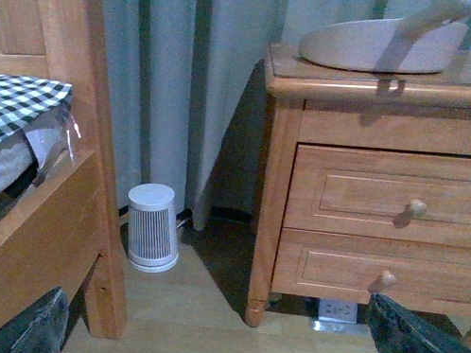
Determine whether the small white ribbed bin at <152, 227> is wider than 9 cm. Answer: yep
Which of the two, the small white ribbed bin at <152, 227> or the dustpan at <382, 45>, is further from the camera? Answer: the small white ribbed bin
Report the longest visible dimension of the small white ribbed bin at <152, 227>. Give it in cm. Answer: ~21.5 cm
